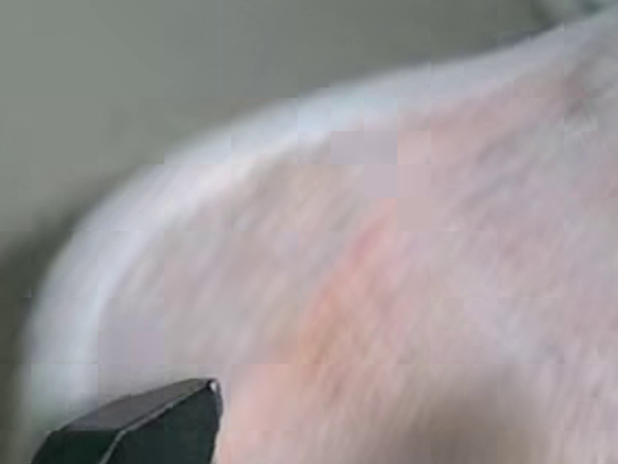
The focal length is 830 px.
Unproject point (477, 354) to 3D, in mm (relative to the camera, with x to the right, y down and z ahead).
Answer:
(30, 22, 142)

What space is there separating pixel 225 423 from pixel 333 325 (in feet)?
0.08

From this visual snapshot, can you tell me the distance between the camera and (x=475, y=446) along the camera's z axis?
133 millimetres

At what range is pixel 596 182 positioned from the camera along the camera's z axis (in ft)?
0.61

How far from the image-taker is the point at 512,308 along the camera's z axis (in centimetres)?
15.2

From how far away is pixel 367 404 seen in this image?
0.430 feet

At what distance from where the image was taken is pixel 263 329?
12.8 cm

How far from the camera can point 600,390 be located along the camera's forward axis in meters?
0.15

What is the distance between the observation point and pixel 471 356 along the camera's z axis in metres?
0.14

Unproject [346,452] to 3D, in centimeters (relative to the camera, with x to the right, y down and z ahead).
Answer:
(0.6, 3.5, 12.7)

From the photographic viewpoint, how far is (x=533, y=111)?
194 millimetres

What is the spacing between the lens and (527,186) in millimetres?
177

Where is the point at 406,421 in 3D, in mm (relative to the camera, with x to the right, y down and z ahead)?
(16, 31, 132)
